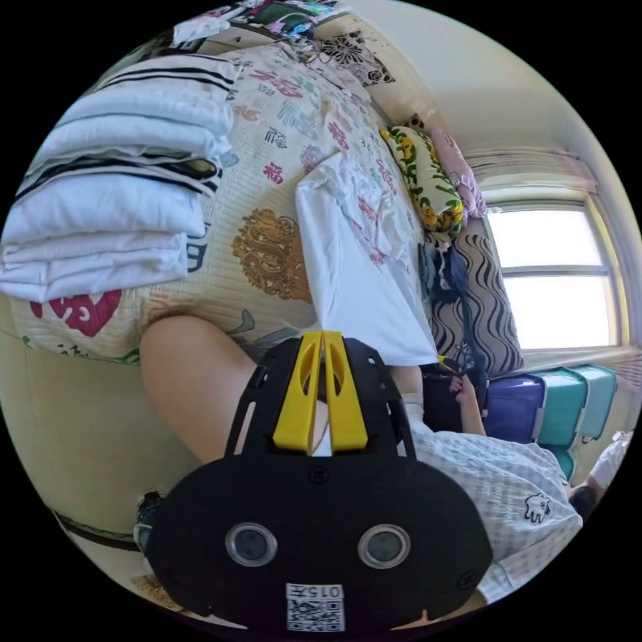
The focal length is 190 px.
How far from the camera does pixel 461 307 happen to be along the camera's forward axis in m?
1.283

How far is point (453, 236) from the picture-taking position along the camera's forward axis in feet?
4.700

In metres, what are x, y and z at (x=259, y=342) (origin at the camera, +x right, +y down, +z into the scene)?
(-0.128, 0.028, 0.358)

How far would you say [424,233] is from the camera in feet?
4.867

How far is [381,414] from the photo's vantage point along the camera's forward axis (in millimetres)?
69

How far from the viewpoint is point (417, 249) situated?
117.8cm

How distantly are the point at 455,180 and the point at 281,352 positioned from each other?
1.961 meters

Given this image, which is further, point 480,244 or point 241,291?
point 480,244

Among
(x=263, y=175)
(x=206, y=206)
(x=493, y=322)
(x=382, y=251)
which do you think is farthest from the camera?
(x=493, y=322)

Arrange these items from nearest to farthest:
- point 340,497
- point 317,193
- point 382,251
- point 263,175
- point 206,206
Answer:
point 340,497
point 206,206
point 263,175
point 317,193
point 382,251

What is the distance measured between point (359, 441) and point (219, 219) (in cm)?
37.6

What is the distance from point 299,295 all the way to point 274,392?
328 mm

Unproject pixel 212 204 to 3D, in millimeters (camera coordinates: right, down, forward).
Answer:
(-202, -222, 261)

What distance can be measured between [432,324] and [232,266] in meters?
1.477

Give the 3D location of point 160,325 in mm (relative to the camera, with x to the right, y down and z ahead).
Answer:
(-222, -4, 198)

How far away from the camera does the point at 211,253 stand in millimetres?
261

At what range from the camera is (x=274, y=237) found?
0.361 m

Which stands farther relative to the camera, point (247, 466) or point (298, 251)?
point (298, 251)

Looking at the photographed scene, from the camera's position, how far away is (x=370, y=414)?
0.069 metres

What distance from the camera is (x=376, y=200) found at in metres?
0.702

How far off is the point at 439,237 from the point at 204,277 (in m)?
1.839

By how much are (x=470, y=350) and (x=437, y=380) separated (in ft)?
1.598

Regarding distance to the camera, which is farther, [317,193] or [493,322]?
[493,322]
